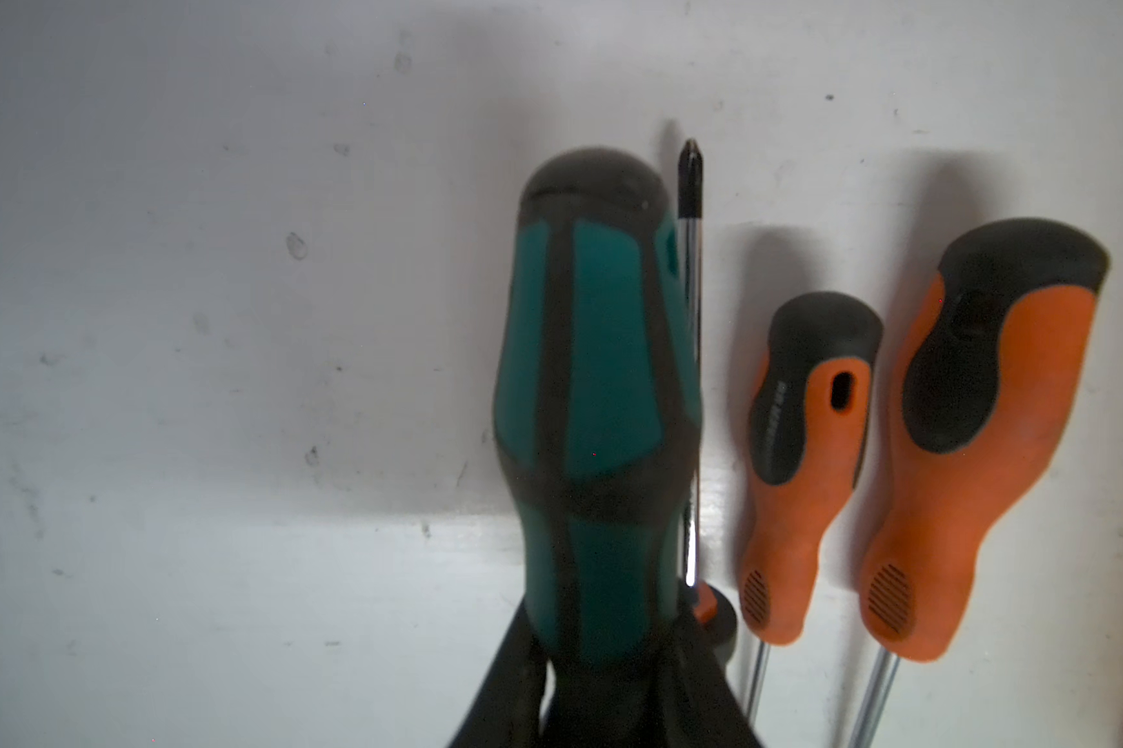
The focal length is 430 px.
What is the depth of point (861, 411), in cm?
8.7
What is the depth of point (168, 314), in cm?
9.9
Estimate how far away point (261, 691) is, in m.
0.121
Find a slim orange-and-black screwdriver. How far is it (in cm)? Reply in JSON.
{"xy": [990, 356], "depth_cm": 8.6}
